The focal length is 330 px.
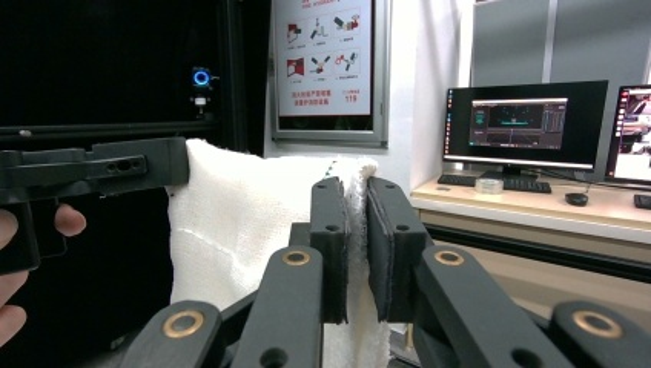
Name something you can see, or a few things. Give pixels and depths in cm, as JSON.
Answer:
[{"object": "white wall", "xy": [433, 85], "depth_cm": 145.4}, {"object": "poster", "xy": [326, 52], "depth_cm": 144.7}]

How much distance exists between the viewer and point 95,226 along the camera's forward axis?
1.337 m

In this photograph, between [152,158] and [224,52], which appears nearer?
[152,158]

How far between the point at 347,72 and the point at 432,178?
0.626 metres

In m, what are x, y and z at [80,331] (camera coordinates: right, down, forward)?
(-1.009, 0.614, 1.368)

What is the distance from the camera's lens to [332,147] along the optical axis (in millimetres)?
1522

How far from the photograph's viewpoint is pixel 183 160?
16.9 cm

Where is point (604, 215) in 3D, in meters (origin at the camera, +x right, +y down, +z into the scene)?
(0.875, 0.100, 1.037)

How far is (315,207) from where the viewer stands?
0.090 metres

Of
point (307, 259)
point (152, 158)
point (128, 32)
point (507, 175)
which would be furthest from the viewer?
point (507, 175)

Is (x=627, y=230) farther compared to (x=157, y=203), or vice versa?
(x=157, y=203)

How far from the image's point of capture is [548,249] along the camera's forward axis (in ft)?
2.781

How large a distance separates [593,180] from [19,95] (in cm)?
206.0

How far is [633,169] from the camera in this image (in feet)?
4.050

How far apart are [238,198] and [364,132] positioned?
1.285m

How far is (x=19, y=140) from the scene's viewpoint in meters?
0.932

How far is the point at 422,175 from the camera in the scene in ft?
4.800

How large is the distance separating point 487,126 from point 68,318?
196.2 cm
